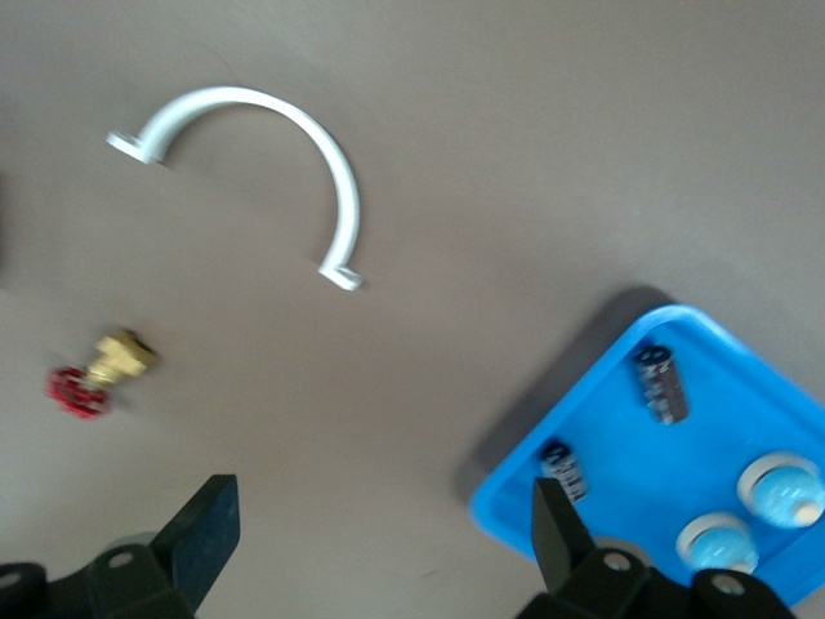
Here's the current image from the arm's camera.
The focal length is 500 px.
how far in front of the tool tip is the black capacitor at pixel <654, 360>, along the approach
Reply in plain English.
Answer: 9.0 in more.
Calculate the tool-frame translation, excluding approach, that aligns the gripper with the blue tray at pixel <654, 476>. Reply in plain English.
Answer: Go 9.1 in right and 4.5 in down.
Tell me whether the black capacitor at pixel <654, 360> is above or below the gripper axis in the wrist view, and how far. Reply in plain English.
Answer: Looks like 0.3 in up.
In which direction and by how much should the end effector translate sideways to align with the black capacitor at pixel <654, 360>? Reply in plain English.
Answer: It's 7.7 in right.
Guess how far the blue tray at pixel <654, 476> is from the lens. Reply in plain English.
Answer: I'd estimate 18.1 in.
